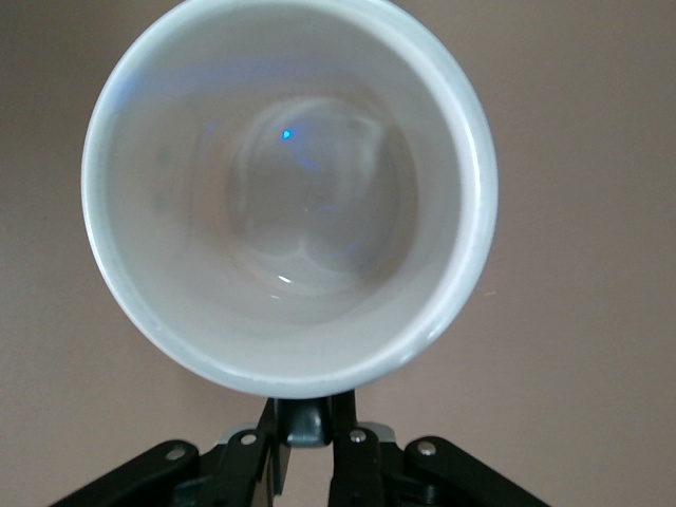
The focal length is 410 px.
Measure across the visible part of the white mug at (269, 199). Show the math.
Actual size ≈ 9.9 cm
Opposite edges: (83, 199), (496, 199)
Apparent size = 496 - 83 = 413 px
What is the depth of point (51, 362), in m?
0.193
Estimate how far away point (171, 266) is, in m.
0.121
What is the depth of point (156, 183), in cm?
12.4
